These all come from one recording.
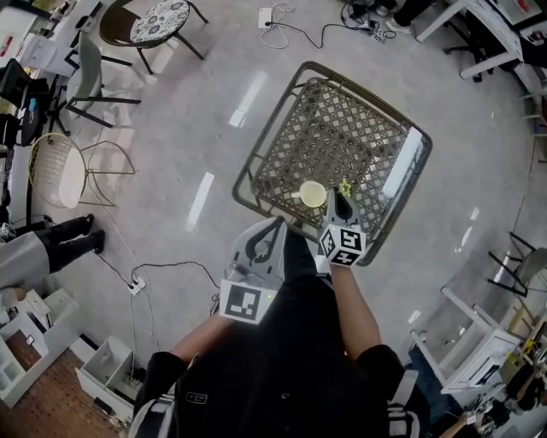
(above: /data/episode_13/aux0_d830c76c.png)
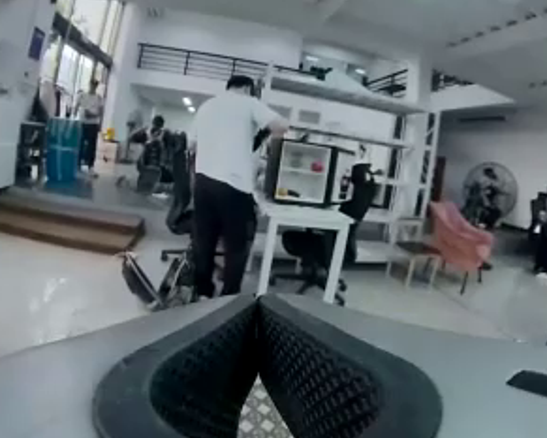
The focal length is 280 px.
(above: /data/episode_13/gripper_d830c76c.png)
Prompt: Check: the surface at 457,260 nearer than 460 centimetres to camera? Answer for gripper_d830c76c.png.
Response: Yes

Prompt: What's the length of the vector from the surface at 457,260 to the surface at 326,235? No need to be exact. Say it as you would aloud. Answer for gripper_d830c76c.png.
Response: One hundred seventy-three centimetres

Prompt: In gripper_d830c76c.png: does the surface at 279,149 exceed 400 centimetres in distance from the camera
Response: No

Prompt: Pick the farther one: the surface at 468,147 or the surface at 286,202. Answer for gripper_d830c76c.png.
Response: The surface at 468,147

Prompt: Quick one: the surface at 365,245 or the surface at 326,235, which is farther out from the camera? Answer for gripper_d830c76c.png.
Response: The surface at 365,245

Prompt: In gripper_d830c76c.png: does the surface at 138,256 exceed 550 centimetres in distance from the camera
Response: No

